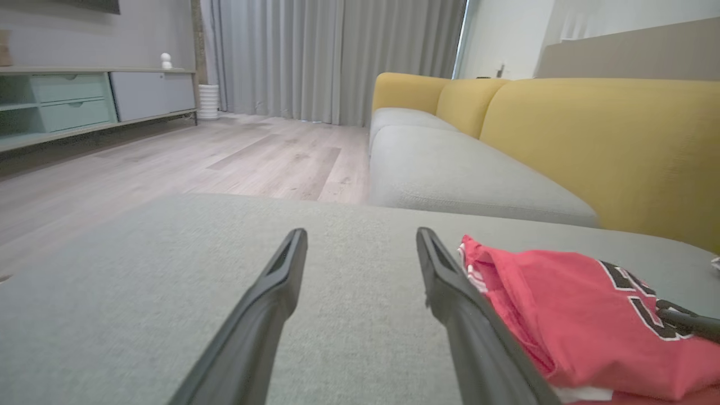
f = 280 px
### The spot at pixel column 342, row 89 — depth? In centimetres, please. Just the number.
339.1

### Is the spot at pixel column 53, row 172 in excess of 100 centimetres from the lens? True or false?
true

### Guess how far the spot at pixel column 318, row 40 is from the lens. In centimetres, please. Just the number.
317.0

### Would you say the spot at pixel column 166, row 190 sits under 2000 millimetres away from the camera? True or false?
true

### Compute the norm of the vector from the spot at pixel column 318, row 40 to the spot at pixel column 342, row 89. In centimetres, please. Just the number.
60.2

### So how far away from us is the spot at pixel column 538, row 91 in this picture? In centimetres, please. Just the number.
110.0

